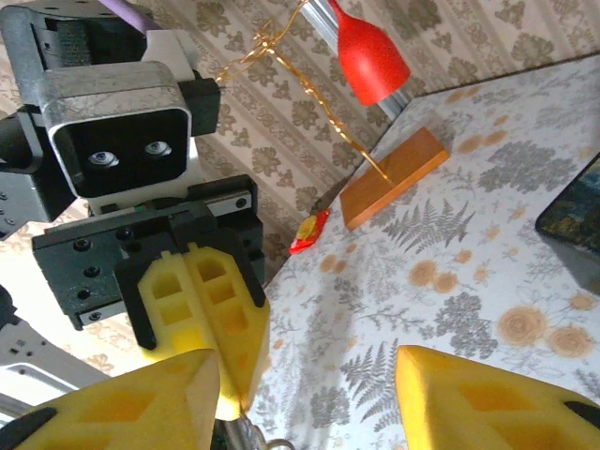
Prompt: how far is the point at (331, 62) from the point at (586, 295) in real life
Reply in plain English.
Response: Measured in 3D, the distance from the point at (586, 295) to the point at (331, 62) is 0.713 metres.

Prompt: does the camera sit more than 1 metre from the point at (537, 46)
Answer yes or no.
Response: No.

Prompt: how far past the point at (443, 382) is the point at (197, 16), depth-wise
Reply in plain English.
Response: The depth of the point at (197, 16) exceeds that of the point at (443, 382) by 0.656 metres.

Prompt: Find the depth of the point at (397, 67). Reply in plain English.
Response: The point at (397, 67) lies at roughly 0.491 metres from the camera.

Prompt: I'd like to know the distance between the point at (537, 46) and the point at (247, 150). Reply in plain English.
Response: Straight-line distance, the point at (537, 46) to the point at (247, 150): 0.556 metres.

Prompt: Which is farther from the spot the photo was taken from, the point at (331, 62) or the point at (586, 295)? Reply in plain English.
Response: In this photo, of the point at (331, 62) and the point at (586, 295), the more distant one is the point at (331, 62).

